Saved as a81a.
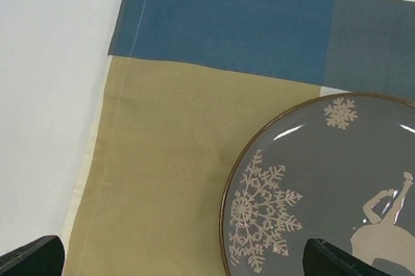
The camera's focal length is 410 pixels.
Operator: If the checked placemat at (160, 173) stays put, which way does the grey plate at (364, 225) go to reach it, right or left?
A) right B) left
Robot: B)
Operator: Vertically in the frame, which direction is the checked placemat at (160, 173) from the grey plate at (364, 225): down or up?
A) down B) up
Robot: B)
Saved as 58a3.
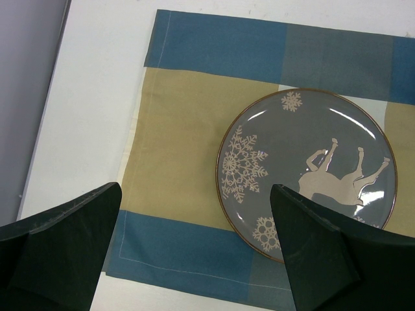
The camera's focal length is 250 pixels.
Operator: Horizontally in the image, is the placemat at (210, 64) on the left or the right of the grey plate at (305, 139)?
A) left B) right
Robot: A)
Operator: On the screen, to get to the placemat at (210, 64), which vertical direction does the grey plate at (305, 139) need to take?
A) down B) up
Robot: B)
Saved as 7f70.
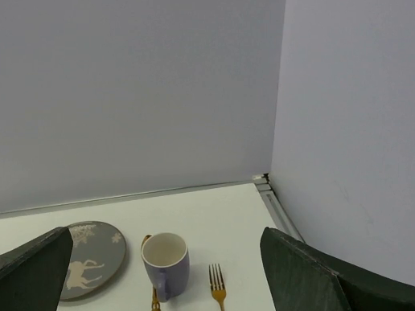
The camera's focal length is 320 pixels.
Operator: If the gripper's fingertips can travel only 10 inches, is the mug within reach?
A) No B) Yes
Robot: A)
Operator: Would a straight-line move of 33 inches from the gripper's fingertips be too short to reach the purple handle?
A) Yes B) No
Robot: B)
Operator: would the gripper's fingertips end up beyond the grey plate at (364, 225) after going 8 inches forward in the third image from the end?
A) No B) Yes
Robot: B)
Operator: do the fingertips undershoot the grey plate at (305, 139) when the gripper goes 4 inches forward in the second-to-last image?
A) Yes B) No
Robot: A)
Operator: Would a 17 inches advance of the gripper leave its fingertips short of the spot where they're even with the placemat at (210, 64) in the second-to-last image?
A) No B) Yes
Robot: A)
